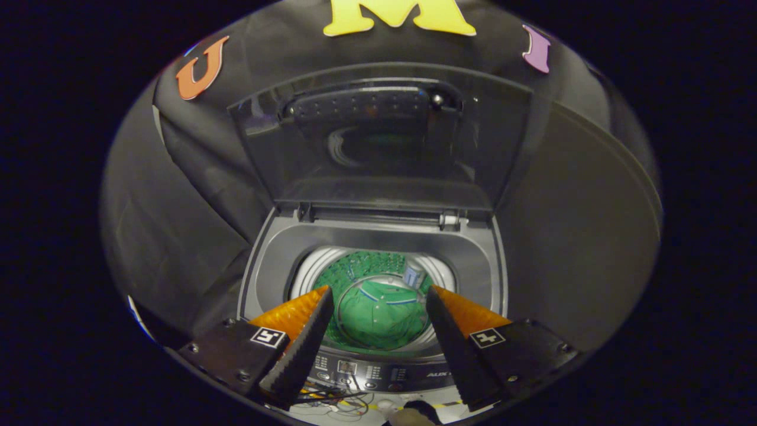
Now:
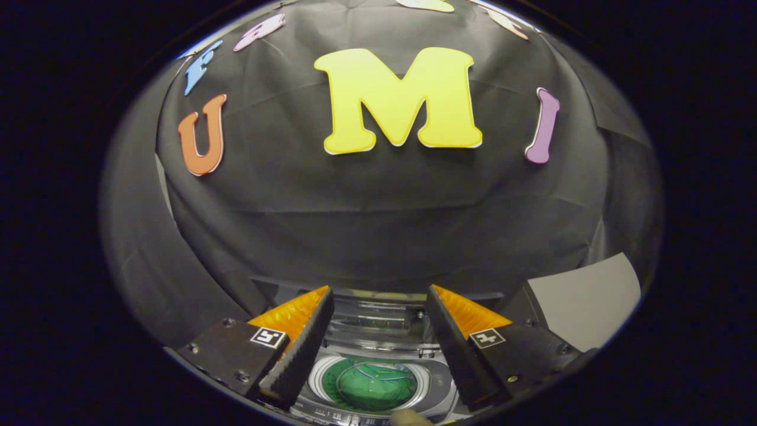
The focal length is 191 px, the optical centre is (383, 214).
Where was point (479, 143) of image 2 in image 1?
[473, 33]
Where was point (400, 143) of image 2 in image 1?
[396, 25]
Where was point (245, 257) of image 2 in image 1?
[238, 166]
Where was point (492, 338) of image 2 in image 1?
on the gripper
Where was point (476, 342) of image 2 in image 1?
on the gripper
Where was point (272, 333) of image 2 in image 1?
on the gripper
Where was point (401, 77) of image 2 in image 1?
out of view
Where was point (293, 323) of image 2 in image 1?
on the gripper
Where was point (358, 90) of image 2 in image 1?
out of view
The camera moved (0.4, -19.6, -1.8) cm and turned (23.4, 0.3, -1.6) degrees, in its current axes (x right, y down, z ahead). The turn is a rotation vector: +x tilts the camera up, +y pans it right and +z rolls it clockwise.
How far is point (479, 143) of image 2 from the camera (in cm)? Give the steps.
Match in image 1: (473, 33)
Lens distortion: too large to triangulate
Estimated depth ≈ 37.1 cm
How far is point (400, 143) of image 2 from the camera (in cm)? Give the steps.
Match in image 1: (396, 25)
Lens distortion: too large to triangulate
Estimated depth ≈ 38.7 cm
